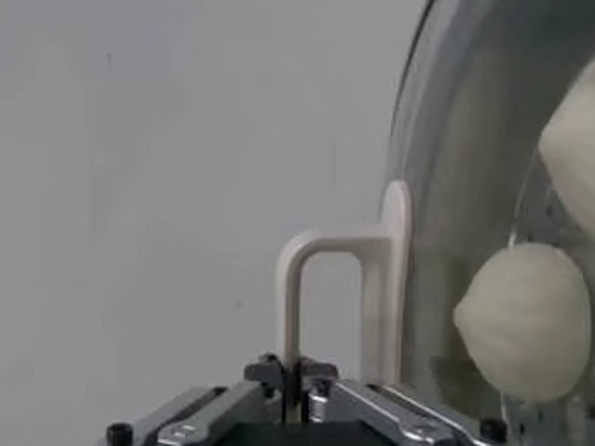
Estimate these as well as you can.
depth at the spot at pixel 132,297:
54.7 centimeters.
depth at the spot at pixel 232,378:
56.4 centimeters.
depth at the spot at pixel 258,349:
56.0 centimeters.
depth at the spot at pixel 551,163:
22.7 centimeters.
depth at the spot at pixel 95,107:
52.2 centimeters.
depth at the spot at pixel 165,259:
54.4 centimeters.
